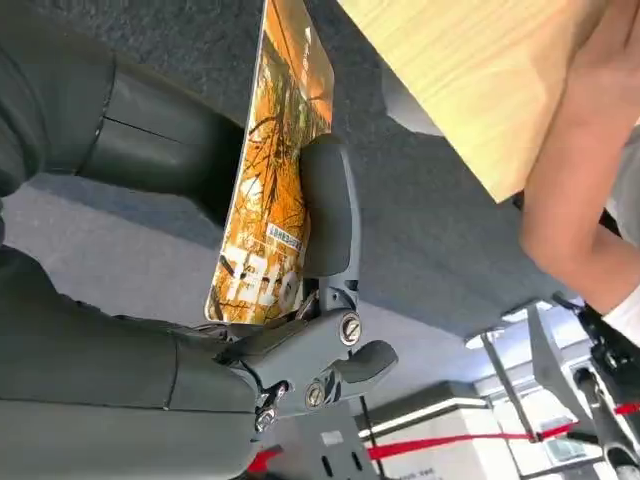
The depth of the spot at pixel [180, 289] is 201.7 centimetres.
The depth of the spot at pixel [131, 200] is 144.9 centimetres.
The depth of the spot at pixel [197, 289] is 205.3 centimetres.
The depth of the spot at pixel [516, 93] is 38.7 centimetres.
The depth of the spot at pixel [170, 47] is 103.6 centimetres.
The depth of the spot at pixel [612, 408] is 159.7 centimetres.
